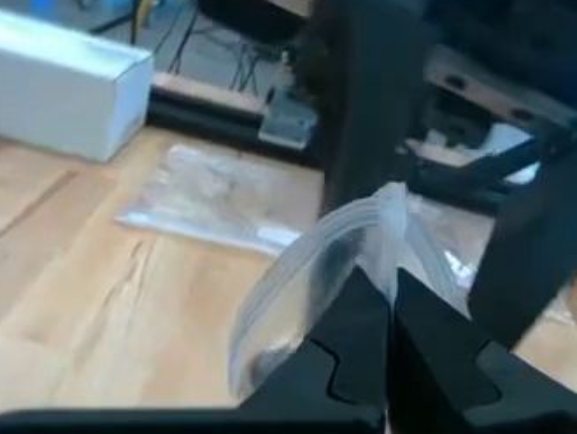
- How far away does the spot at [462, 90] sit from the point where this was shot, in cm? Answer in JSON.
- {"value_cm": 15.0}
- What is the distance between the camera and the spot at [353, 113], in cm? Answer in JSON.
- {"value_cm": 12.9}
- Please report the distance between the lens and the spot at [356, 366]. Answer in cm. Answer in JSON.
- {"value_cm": 6.7}
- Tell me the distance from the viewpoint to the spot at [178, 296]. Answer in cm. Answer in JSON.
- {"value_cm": 37.9}
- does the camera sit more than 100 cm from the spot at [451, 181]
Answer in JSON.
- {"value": false}
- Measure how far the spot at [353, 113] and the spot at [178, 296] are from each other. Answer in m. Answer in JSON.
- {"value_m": 0.275}
